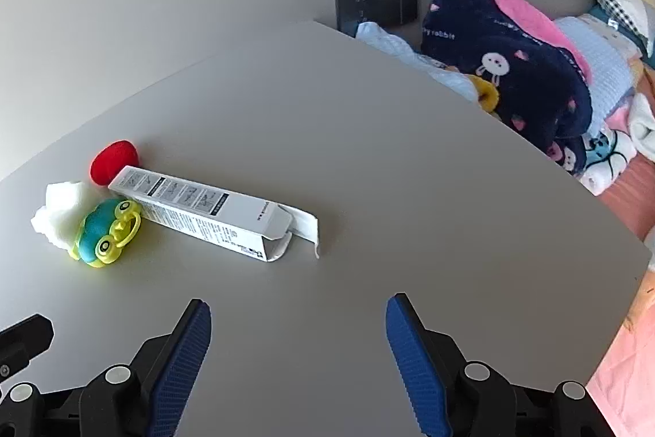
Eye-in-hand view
the long white printed box at [255, 227], width
Answer in cm. Just the number.
=> 3.6
Could you estimate how far the long white printed box at [255, 227] is from the camera? Answer in cm. Just the number.
=> 20.8
